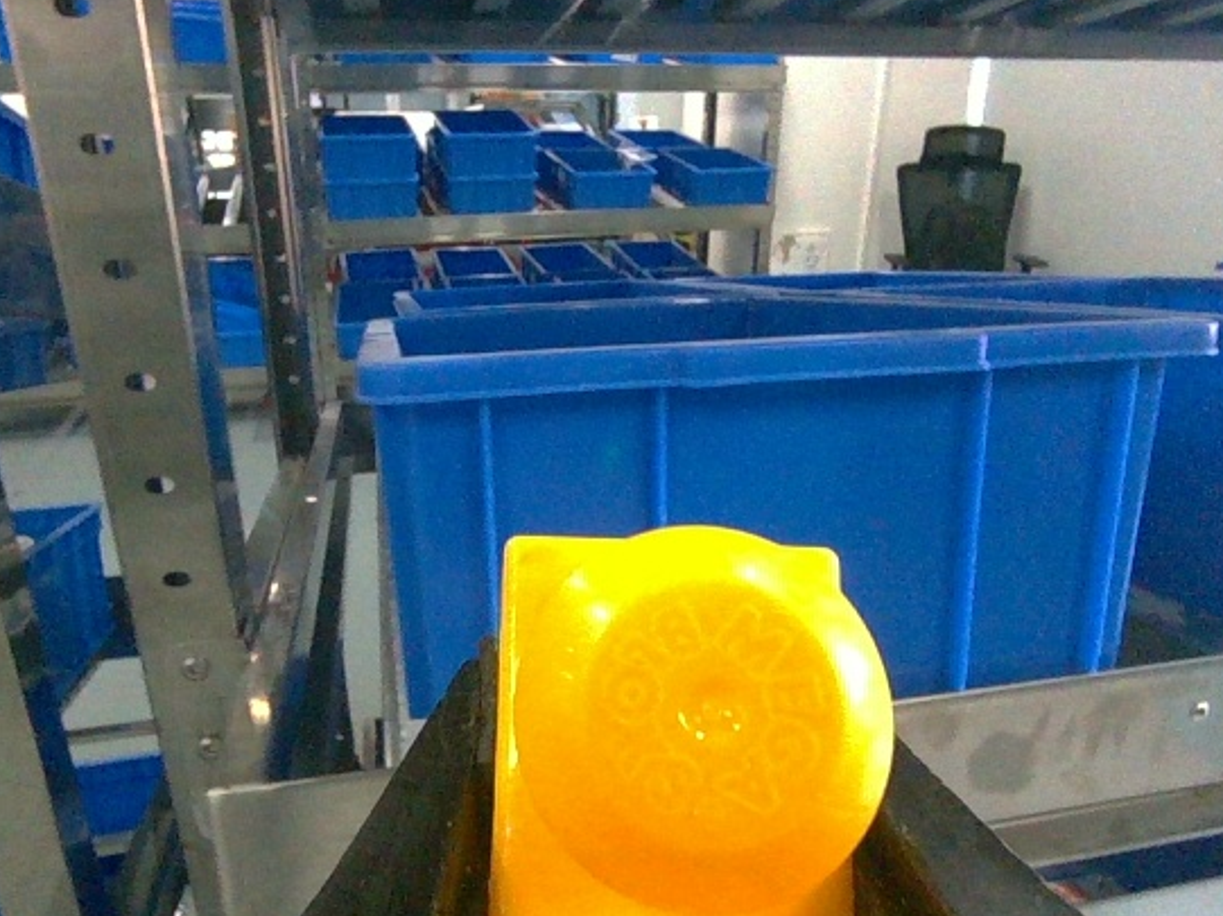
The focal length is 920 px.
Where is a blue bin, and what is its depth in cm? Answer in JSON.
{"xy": [898, 435], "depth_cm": 36.7}
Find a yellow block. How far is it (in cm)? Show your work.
Location: (697, 729)
Opposite edges: (497, 765), (885, 783)
Apparent span = sqrt((885 - 497)**2 + (783 - 765)**2) = 388 px
Real span ~ 2.9 cm
Distance = focal length * real span / apparent span = 920 * 2.9 / 388 = 6.9 cm
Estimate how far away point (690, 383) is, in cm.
33.8
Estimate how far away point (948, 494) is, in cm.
37.7
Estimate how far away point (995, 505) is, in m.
0.385
